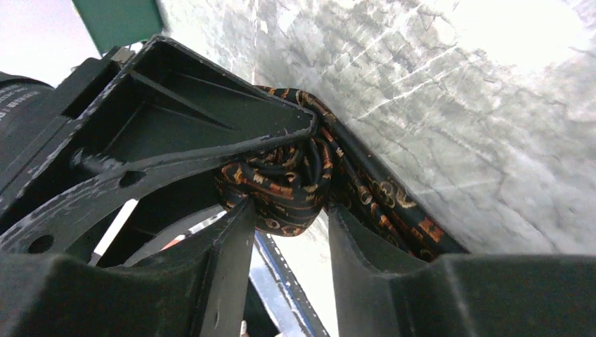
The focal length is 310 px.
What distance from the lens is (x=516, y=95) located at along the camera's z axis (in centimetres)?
6.9

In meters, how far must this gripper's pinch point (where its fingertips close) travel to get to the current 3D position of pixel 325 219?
0.05

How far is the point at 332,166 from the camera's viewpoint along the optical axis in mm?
135

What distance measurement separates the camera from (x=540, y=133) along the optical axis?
0.07 m

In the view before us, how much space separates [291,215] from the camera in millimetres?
137

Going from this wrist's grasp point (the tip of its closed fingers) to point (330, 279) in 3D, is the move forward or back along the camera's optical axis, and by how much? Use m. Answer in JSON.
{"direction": "forward", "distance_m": 0.094}

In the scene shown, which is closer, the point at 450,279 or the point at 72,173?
the point at 450,279

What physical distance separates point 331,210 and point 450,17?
0.08m

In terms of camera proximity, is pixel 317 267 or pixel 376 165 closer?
pixel 376 165

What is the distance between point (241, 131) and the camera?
13.0 centimetres

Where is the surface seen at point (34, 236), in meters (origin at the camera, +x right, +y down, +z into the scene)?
(-0.083, 0.021, 0.093)

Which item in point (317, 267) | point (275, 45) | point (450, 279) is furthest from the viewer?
point (317, 267)

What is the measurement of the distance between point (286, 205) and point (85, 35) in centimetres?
79.1

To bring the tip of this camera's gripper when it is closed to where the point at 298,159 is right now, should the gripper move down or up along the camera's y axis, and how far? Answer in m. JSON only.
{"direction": "up", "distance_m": 0.022}

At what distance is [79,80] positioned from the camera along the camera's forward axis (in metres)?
0.12

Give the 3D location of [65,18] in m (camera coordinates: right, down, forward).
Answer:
(-0.496, -0.310, 0.629)

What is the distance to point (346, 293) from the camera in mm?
78

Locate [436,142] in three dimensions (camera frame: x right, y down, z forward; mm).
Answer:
(41, -8, 95)

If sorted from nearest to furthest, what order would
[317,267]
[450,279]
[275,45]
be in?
1. [450,279]
2. [275,45]
3. [317,267]

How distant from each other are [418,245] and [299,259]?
0.21 metres

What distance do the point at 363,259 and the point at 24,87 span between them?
0.16 m

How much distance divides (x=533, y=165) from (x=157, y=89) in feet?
0.43

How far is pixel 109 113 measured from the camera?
4.59 inches

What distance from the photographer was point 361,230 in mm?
101

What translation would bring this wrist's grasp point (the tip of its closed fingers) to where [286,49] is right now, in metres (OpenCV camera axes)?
(-0.003, -0.077, 0.001)
